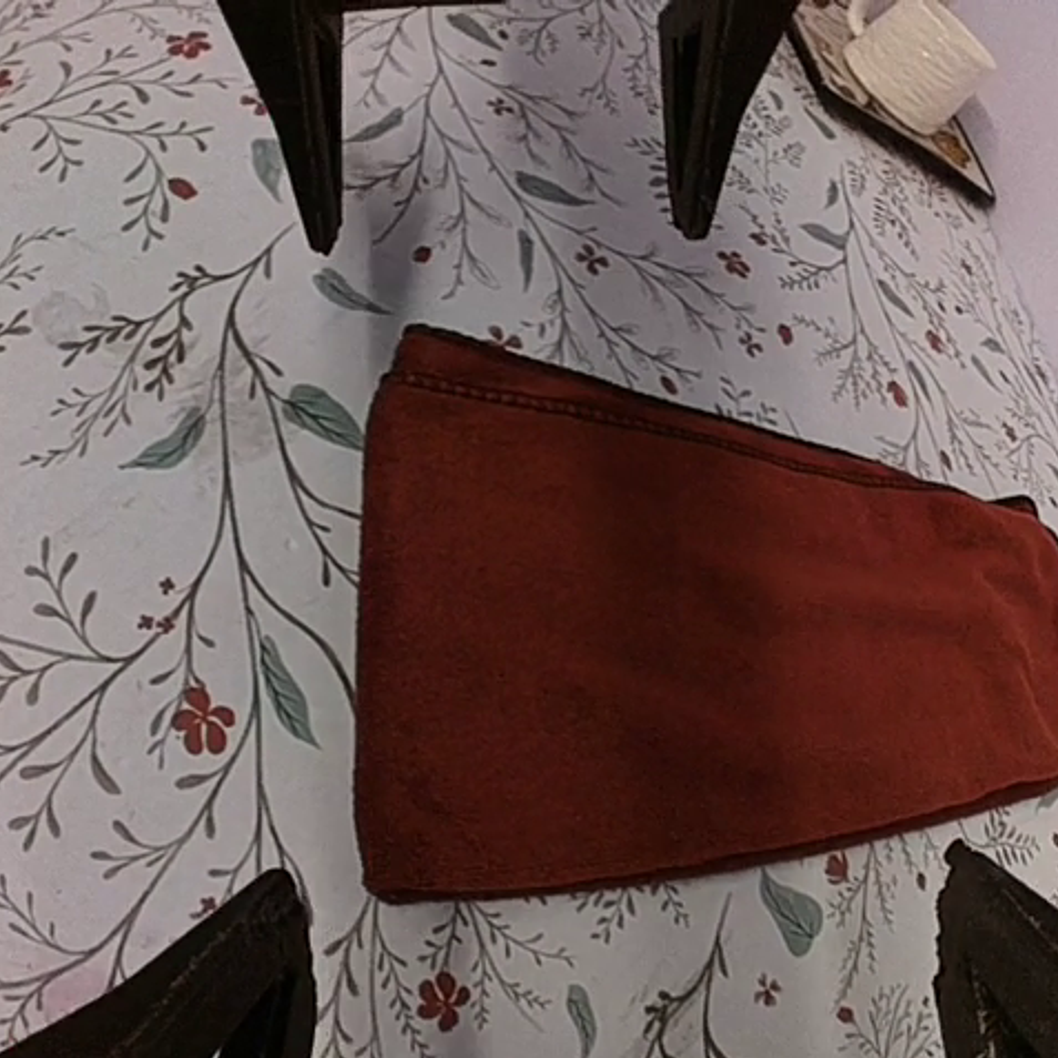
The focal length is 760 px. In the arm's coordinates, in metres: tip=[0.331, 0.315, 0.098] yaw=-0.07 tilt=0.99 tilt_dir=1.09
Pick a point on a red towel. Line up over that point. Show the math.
Red towel: pixel (673, 642)
Where the gripper would land: (446, 887)
Error right in the image ≈ 0.065 m
Error up in the image ≈ 0.068 m
Image right, in the arm's axes = (cos(yaw), sin(yaw)) = (cos(-0.07), sin(-0.07)) = (0.998, -0.070)
Image up, in the arm's axes = (-sin(yaw), cos(yaw)) = (0.070, 0.998)
Move = error right × image right + error up × image up = 0.065 × (0.998, -0.070) + 0.068 × (0.070, 0.998) = (0.070, 0.063) m
Target = tip + move = (0.331, 0.315) + (0.070, 0.063) = (0.401, 0.378) m
Distance to move = √(0.070² + 0.063²) = 0.094 m
Lined up already (within 0.02 m)? 0.094 ≥ 0.02, so no
